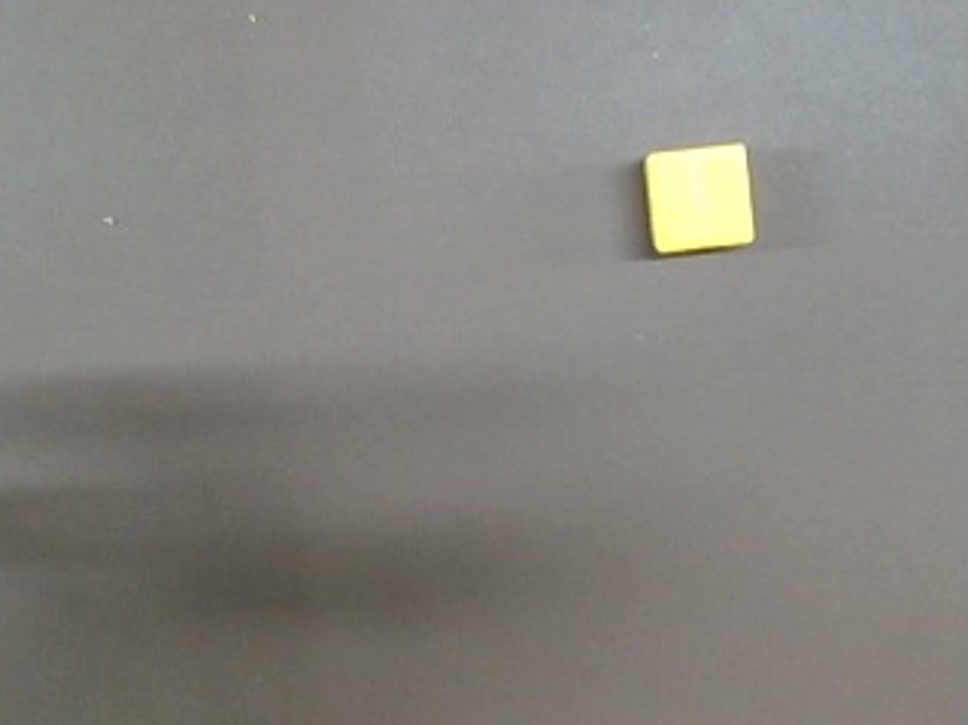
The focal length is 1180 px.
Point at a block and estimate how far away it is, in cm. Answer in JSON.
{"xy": [699, 189], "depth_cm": 59.8}
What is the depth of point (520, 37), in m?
0.625
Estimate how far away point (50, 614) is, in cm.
69.1
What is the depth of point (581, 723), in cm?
69.6
